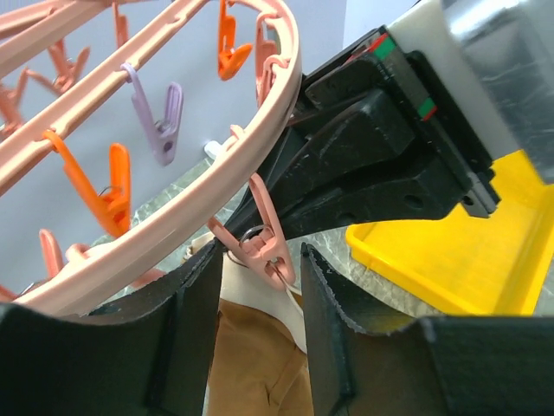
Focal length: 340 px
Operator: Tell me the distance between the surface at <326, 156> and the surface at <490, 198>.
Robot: 0.064 m
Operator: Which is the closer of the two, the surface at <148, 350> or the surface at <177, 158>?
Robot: the surface at <148, 350>
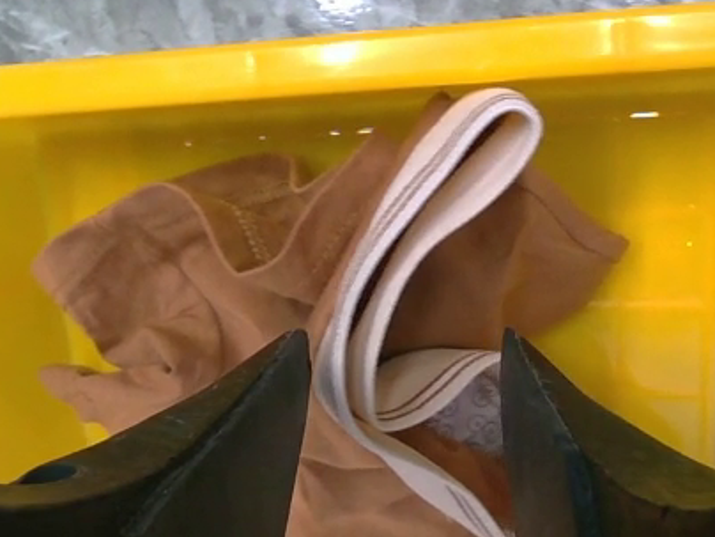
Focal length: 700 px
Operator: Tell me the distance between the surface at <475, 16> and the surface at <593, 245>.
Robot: 0.072 m
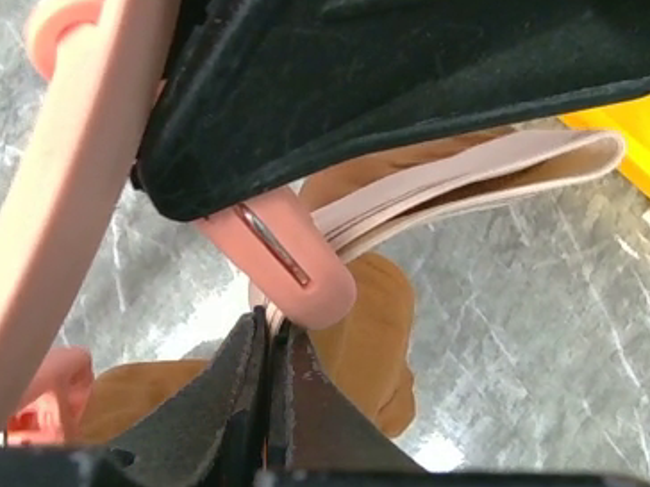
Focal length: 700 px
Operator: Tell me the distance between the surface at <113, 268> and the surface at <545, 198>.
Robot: 0.294 m
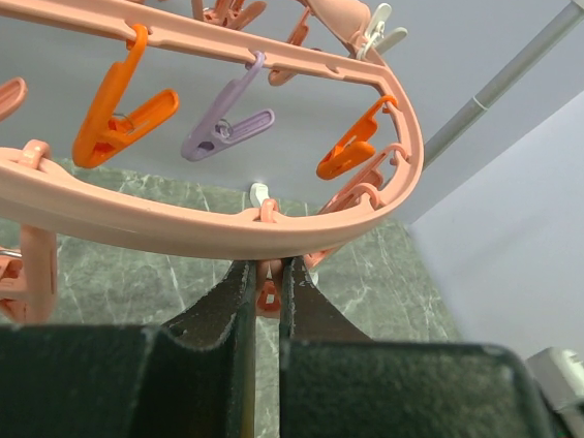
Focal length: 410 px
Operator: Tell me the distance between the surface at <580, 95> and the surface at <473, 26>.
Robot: 0.384 m
